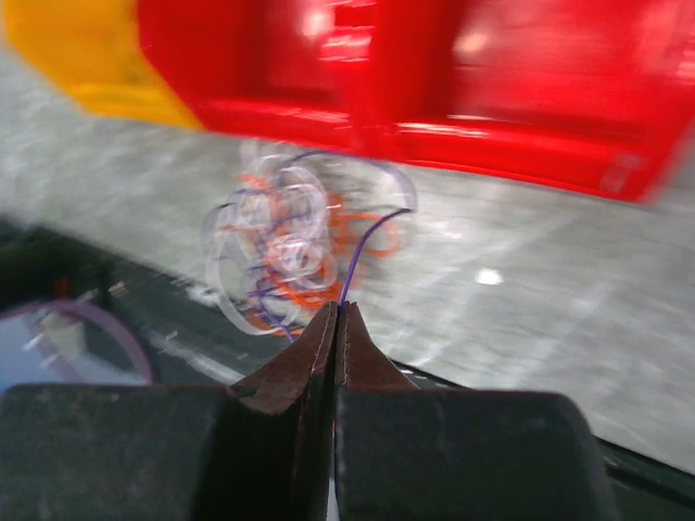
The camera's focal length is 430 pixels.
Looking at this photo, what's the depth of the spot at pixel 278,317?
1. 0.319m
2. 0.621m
1. 0.319m
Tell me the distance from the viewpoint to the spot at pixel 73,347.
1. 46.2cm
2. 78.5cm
1. 46.2cm
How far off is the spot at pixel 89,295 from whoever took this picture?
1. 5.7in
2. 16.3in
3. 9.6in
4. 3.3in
2. 16.3in
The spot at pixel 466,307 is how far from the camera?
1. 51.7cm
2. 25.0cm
2. 25.0cm
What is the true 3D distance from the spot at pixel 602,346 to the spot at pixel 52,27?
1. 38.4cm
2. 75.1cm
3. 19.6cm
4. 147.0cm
1. 38.4cm
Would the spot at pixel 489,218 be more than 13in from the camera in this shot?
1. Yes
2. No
2. No
